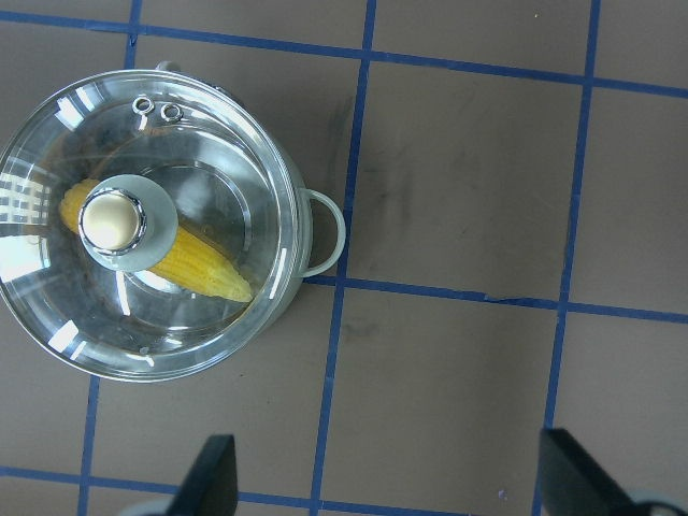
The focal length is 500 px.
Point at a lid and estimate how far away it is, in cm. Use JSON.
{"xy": [132, 155], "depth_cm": 44.6}
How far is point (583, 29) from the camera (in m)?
0.52
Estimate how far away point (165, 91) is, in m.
0.39
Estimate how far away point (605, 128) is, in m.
0.53
